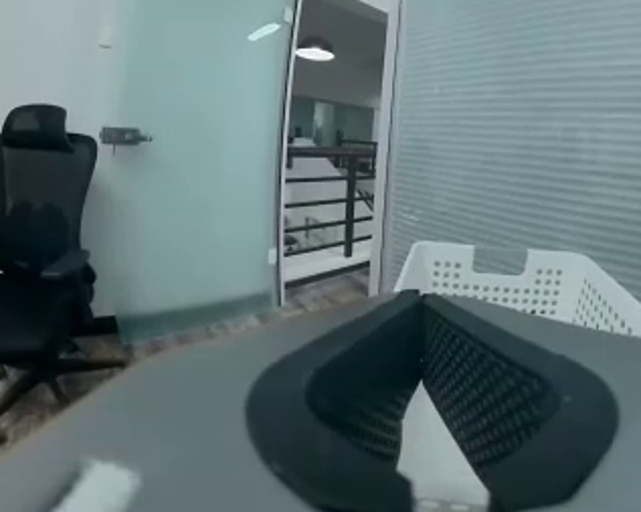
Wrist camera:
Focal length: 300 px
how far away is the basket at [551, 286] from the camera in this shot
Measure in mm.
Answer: 374 mm.
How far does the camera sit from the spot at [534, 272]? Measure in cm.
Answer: The spot at [534, 272] sits about 38.1 cm away.
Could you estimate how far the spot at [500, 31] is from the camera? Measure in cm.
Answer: I'd estimate 52.1 cm.
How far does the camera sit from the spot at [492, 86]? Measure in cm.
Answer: Roughly 59.0 cm from the viewpoint.
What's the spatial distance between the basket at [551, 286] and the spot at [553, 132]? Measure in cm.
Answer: About 38.4 cm.
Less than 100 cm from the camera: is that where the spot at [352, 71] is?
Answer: No.
